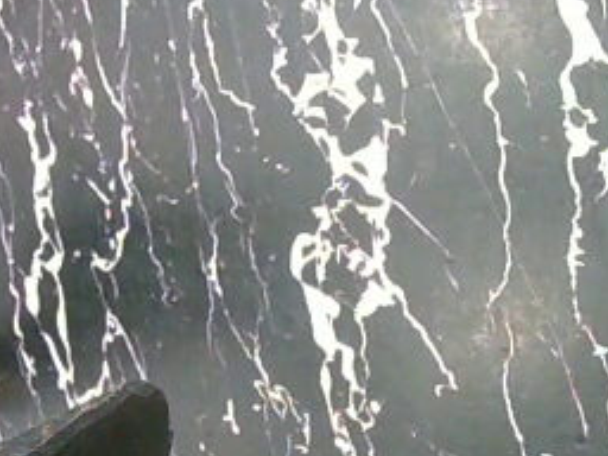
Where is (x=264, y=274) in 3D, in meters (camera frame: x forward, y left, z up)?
(0.402, 0.015, -0.020)

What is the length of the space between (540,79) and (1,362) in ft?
1.32

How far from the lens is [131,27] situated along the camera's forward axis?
0.43m

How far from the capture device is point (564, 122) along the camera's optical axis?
0.29 metres

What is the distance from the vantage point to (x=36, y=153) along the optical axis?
0.51 metres

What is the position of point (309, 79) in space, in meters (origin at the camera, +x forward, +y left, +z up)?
(0.364, -0.004, 0.056)

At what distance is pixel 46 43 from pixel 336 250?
0.655 ft

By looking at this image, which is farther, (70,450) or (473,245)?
(473,245)

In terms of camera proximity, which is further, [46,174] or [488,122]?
[46,174]

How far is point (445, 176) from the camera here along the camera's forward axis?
325mm

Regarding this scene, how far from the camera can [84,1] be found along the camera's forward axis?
17.93 inches

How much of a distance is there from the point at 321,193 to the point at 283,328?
6.5cm

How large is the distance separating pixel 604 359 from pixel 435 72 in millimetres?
113

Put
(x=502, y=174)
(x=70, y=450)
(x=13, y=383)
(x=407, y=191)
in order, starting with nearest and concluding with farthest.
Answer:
(x=70, y=450), (x=502, y=174), (x=407, y=191), (x=13, y=383)

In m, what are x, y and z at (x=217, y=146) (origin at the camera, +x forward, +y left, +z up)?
(0.408, 0.034, 0.034)

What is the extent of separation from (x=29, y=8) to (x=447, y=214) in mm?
260

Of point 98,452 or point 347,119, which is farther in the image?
point 347,119

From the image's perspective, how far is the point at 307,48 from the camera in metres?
0.36

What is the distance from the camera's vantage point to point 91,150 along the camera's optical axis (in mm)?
475

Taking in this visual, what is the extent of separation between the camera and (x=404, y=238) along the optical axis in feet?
1.13

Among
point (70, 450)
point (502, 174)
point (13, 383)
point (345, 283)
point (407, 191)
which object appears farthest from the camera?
point (13, 383)

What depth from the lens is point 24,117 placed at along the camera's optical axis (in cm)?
50.9
